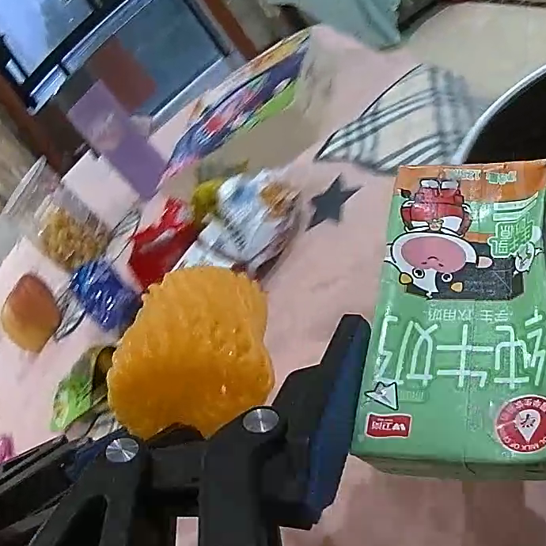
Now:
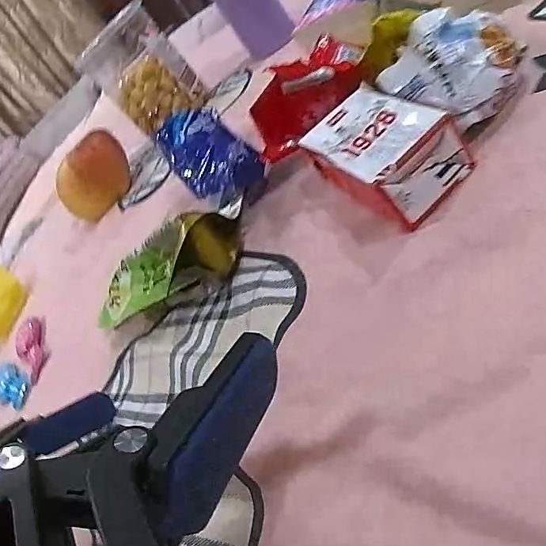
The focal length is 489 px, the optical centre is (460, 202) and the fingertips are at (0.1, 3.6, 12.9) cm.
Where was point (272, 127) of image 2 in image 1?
[143, 275]
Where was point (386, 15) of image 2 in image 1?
[202, 185]
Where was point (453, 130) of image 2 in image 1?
[245, 273]
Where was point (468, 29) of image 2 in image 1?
[253, 191]
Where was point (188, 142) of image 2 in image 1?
[90, 291]
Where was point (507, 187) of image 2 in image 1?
[280, 312]
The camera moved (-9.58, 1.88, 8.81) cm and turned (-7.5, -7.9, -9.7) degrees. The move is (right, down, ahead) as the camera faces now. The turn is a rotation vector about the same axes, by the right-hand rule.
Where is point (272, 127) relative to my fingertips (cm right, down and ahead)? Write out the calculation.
Match in image 1: (143, 275)
Lens distortion: too large to triangulate
Depth ≈ 27.2 cm
Right of the camera ≈ -11.1 cm
Down from the camera ≈ -4.5 cm
Offset = (right, down, depth) - fingertips = (-11.1, -4.5, 27.2) - (0.1, 3.6, 12.9) = (-11.2, -8.1, 14.3) cm
Between the fingers? no
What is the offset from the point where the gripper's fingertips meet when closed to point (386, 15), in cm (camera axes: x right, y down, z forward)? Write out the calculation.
Match in image 1: (202, 185)
Lens distortion: too large to triangulate
Depth ≈ 25.1 cm
Right of the camera ≈ -4.0 cm
Down from the camera ≈ -10.2 cm
Offset = (right, down, depth) - fingertips = (-4.0, -10.2, 25.1) - (0.1, 3.6, 12.9) = (-4.1, -13.8, 12.2) cm
Between the fingers? no
